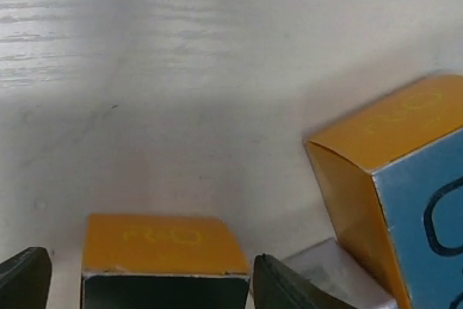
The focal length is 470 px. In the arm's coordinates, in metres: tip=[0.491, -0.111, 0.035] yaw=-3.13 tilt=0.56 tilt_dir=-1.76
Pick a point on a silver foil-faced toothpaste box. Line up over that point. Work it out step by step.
Silver foil-faced toothpaste box: pixel (164, 286)
Spot straight below the gripper: (150, 263)
Gap right in the picture ≈ 0.002 m
Gap up in the picture ≈ 0.004 m
Picture right, in the arm's axes = (cos(yaw), sin(yaw)) = (cos(-3.13), sin(-3.13)) = (-1.000, -0.012)
Picture up, in the arm's axes = (-sin(yaw), cos(yaw)) = (0.012, -1.000)
Move = gap right × picture right + gap up × picture up = 0.002 × (-1.000, -0.012) + 0.004 × (0.012, -1.000) = (-0.002, -0.004) m
Target = tip + move = (0.491, -0.111) + (-0.002, -0.004) = (0.489, -0.115) m
Distance to move = √((-0.002)² + (-0.004)²) = 0.004 m
Lined up already (within 0.02 m)? 0.004 < 0.02, so yes
